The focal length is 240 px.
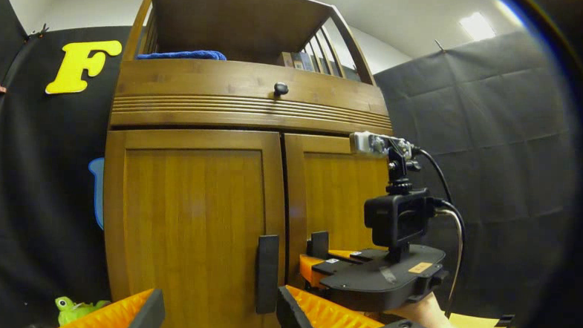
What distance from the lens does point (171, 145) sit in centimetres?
31.8

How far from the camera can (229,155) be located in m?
0.355

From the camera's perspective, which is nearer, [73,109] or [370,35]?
[73,109]

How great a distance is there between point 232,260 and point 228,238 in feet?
0.130

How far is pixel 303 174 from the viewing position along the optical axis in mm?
395

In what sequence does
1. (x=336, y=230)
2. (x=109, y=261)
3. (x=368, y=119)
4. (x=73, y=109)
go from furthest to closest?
(x=73, y=109) → (x=368, y=119) → (x=336, y=230) → (x=109, y=261)

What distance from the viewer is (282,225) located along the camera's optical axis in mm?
366

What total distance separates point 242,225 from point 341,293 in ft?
0.659

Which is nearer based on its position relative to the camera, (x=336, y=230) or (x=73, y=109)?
(x=336, y=230)

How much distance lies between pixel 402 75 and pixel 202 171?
1446mm

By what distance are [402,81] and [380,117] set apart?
1.037 metres

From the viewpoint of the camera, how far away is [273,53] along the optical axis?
2.973 ft

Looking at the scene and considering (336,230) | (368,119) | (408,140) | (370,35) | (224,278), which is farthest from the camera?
(370,35)

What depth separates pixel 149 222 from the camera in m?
0.286

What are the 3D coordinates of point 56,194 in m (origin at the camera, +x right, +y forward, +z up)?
(-0.738, 0.475, -0.104)

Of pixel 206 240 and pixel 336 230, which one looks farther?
pixel 336 230

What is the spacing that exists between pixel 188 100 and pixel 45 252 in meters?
0.768

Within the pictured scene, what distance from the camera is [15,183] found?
38.1cm

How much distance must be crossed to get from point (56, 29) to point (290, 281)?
5.045 ft

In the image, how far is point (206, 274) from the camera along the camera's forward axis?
0.306 meters

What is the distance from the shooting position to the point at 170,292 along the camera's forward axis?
27.6cm

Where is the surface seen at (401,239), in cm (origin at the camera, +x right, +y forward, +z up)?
(12.1, 22.0, -8.3)

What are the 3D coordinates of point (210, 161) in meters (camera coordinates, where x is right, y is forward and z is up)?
(-0.121, 0.342, 0.005)
